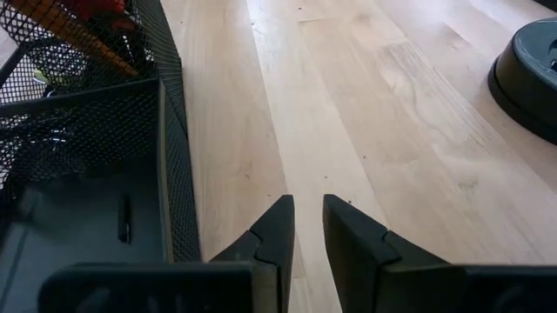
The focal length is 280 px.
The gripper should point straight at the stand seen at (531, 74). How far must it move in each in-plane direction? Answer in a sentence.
Before approaching the stand seen at (531, 74), the arm must first move 148 millimeters right and 43 millimeters up.

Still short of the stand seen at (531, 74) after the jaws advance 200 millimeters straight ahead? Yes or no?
no

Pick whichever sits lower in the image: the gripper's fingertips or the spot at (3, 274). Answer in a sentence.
The spot at (3, 274) is lower in the image.

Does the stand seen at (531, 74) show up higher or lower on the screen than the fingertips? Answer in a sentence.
The stand seen at (531, 74) is higher in the camera image.

